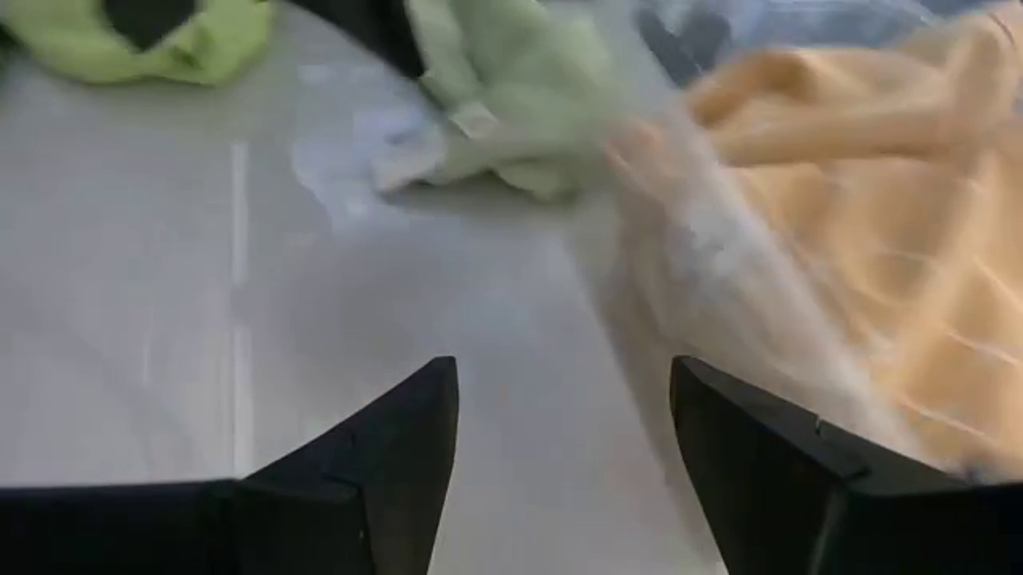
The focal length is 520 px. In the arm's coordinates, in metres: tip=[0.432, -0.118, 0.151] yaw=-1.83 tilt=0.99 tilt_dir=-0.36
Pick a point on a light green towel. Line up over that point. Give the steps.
Light green towel: at (208, 47)
Spot straight below the gripper: (489, 527)
Gap right in the image ~ -0.199 m
Gap up in the image ~ 0.273 m
Image right, in the arm's axes = (cos(yaw), sin(yaw)) = (cos(-1.83), sin(-1.83)) = (-0.256, -0.967)
Image up, in the arm's axes = (-sin(yaw), cos(yaw)) = (0.967, -0.256)
Move = gap right * image right + gap up * image up = -0.199 * (-0.256, -0.967) + 0.273 * (0.967, -0.256) = (0.315, 0.123) m
Goal = tip + move = (0.432, -0.118) + (0.315, 0.123) = (0.747, 0.005) m
Length of the move = sqrt(0.315**2 + 0.123**2) = 0.338 m
Already lined up (within 0.02 m)? 0.338 >= 0.02, so no
